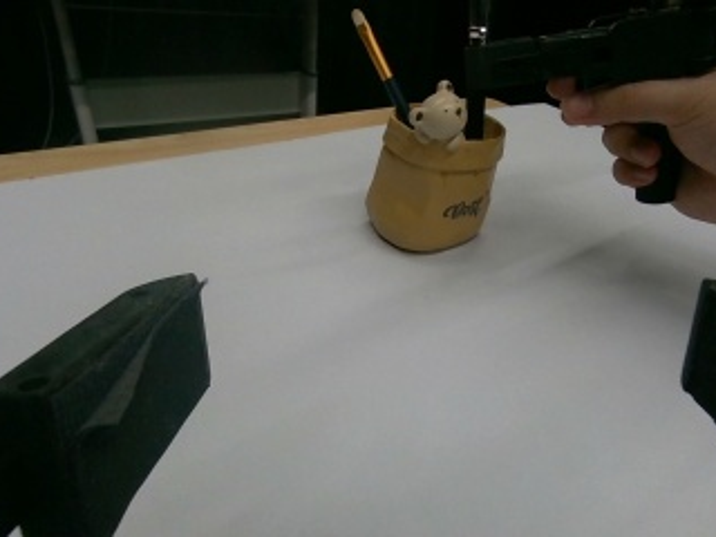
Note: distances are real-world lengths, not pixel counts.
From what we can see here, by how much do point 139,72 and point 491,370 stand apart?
5.373 feet

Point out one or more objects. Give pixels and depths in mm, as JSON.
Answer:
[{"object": "thin brush", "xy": [377, 57], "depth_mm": 299}, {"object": "small cream bear", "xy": [439, 110], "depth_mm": 261}]

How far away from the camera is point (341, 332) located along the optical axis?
0.255 metres

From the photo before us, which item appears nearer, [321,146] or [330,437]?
[330,437]

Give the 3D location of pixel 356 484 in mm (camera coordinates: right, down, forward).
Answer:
(0, 83, 186)

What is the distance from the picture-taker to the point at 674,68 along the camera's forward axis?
0.229m

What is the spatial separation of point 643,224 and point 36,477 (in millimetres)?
431

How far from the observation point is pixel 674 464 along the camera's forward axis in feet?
0.664

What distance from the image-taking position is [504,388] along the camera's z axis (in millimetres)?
232

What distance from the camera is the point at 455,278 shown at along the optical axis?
30.2 centimetres

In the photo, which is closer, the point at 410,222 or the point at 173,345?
the point at 173,345

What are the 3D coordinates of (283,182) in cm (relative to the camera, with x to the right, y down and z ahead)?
(-5.8, -6.8, 39.0)

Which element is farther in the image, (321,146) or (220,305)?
(321,146)

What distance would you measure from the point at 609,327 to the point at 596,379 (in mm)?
48

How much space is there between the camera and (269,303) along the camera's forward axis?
0.269m

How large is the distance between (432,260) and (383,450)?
0.147 m

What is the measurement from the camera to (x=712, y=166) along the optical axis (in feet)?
0.792

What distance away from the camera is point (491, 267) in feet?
1.037
